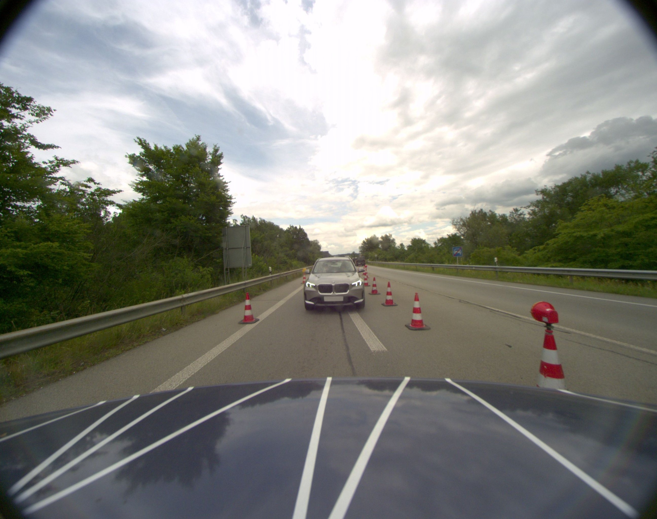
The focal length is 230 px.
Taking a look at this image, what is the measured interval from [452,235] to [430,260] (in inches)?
707

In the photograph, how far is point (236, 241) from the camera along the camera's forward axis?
1347 cm

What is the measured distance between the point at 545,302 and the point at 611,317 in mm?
1834

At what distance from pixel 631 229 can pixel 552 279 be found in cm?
425

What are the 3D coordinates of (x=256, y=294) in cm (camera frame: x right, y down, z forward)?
(-370, 162, 1159)

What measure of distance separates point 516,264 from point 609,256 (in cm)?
569

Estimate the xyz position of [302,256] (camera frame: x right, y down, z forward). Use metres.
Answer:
(-5.40, -1.02, 45.98)

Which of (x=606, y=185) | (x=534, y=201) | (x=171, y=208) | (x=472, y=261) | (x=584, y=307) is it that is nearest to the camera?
(x=584, y=307)

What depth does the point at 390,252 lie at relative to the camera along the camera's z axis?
72.4 meters

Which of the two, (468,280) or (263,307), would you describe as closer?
(263,307)

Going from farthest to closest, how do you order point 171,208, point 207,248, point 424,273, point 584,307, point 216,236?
point 424,273
point 207,248
point 216,236
point 171,208
point 584,307

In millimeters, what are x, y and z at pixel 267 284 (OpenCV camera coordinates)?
(-3664, 1320, 13502)

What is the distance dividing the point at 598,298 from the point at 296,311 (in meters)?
10.1

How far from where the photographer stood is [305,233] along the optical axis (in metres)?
48.3

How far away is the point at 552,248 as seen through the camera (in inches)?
579

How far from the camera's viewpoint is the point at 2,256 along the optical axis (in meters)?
4.52

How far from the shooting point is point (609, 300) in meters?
7.46

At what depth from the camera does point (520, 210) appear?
199 ft

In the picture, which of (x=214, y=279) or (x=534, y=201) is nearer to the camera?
(x=214, y=279)

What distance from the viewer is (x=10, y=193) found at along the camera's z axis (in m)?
4.97

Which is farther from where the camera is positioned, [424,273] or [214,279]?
[424,273]

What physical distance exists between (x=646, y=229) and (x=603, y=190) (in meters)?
58.5

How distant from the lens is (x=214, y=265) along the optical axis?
1437cm
